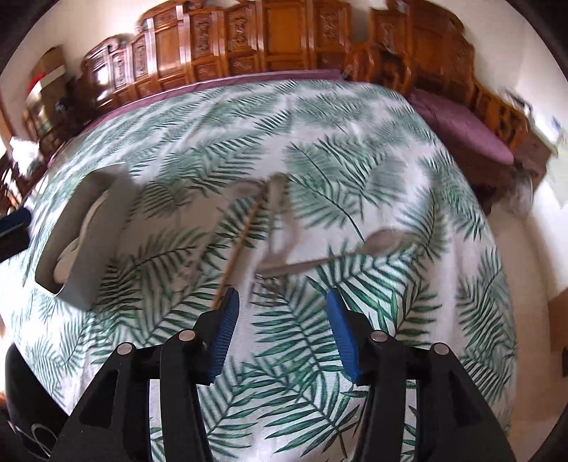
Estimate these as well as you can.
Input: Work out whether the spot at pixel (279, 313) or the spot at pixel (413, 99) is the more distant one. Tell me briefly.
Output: It would be the spot at pixel (413, 99).
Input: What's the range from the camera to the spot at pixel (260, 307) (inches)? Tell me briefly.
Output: Its depth is about 7.2 inches.
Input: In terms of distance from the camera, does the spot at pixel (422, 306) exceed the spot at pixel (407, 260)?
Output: no
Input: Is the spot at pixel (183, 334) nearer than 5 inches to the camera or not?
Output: yes
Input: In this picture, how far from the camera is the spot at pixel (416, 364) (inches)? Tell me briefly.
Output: I'd say 2.5 inches.
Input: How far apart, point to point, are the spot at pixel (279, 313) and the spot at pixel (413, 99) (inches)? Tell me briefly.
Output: 36.8 inches or so.
